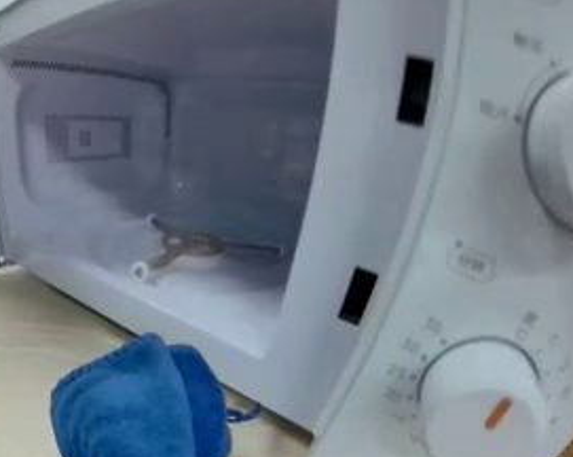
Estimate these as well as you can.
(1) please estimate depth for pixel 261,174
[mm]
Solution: Approx. 404 mm
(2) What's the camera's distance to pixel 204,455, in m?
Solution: Approx. 0.089 m
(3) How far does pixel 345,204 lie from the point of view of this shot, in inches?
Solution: Approx. 5.7 in
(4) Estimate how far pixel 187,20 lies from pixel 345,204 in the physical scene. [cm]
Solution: Approx. 19.5 cm
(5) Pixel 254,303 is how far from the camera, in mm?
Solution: Approx. 235 mm
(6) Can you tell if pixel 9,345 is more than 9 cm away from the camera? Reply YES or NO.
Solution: YES
